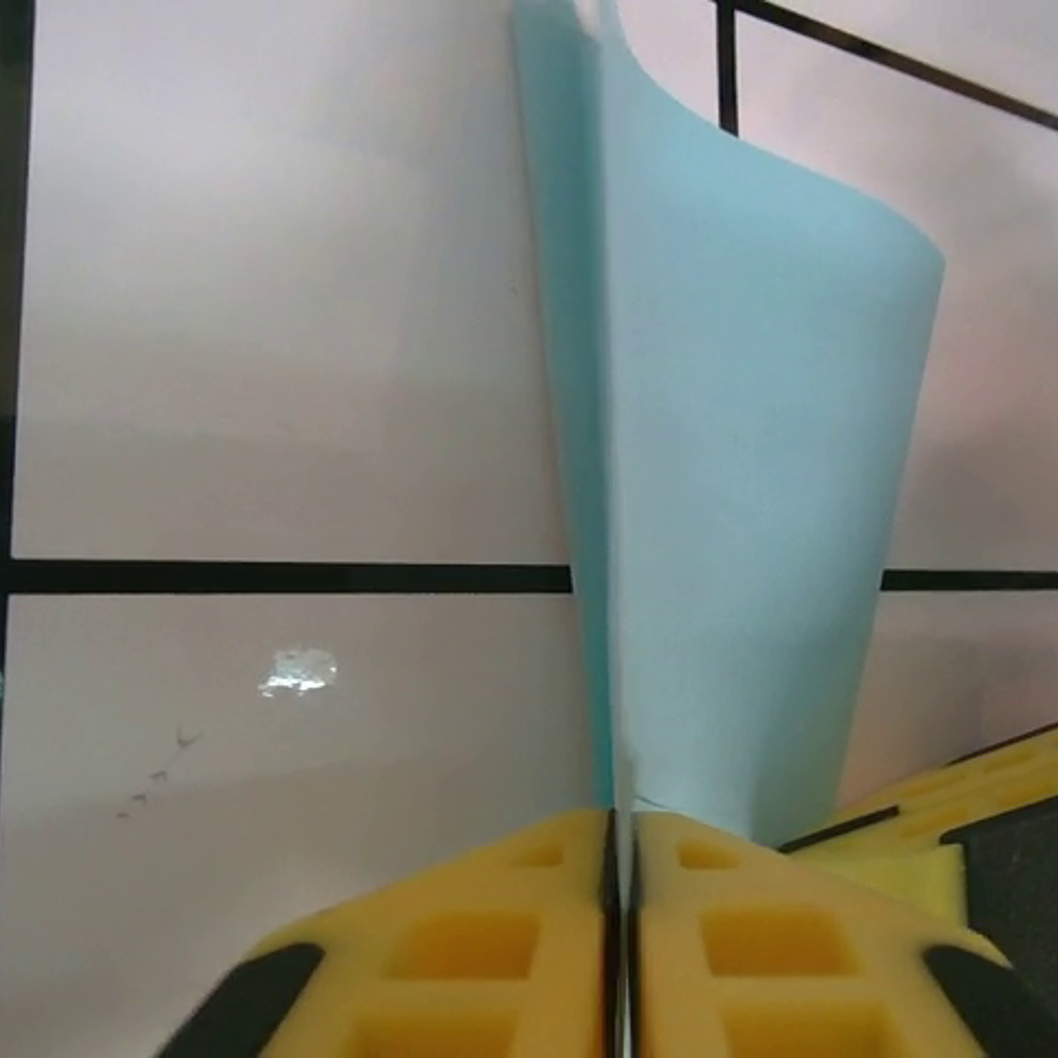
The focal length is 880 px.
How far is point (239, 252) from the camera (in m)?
0.109
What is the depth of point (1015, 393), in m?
0.175
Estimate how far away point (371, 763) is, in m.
0.111
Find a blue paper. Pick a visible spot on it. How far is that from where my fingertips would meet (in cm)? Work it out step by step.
Where the fingertips would meet: pixel (624, 851), depth ≈ 9.4 cm
Blue paper: pixel (750, 303), depth ≈ 14.5 cm
Ahead = object depth - fingertip depth = 14.5 - 9.4 = 5.1 cm
Right of the fingertips ≈ 2.2 cm
Down from the fingertips ≈ -7.3 cm
Straight-line distance = √(ahead² + right² + down²) = √(5.1² + 2.2² + (-7.3)²) = 9.2 cm
